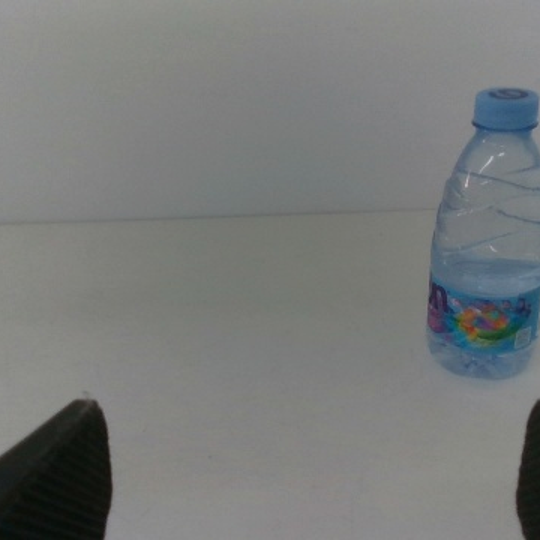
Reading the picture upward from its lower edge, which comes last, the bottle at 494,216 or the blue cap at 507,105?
the blue cap
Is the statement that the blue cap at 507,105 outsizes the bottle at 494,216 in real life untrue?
yes
